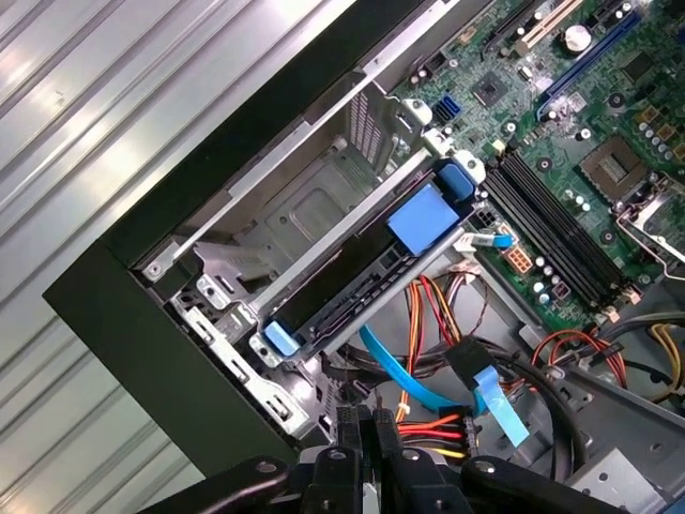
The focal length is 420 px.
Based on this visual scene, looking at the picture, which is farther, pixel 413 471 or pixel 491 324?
pixel 491 324

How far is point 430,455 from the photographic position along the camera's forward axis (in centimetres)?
11.6

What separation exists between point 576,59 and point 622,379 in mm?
241

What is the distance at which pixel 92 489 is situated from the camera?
355mm

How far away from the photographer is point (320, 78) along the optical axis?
0.173m

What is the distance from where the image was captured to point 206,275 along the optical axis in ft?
0.624

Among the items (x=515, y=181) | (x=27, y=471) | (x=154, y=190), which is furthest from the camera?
(x=27, y=471)

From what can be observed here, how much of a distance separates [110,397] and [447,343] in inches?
11.10

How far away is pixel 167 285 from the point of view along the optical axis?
18.0 cm

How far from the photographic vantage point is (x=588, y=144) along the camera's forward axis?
0.327 meters

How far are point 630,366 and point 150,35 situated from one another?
47.7 centimetres

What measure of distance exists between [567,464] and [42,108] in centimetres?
46.0

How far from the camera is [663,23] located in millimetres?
323

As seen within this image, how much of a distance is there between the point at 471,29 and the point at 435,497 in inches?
13.23

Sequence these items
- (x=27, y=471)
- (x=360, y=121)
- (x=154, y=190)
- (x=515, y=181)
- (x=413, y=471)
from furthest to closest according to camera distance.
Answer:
(x=27, y=471) > (x=515, y=181) > (x=360, y=121) > (x=154, y=190) > (x=413, y=471)

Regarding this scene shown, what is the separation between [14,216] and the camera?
0.352m

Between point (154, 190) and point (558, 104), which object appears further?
point (558, 104)

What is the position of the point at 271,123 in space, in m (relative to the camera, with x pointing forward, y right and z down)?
(0.174, -0.029, -0.057)

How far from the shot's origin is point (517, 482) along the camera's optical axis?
0.101 metres

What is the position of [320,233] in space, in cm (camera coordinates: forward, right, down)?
(34.4, -1.8, -2.3)

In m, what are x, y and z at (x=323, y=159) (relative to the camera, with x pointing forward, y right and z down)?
(0.344, -0.015, -0.084)

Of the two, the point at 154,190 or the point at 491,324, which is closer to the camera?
the point at 154,190

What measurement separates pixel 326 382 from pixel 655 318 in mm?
253
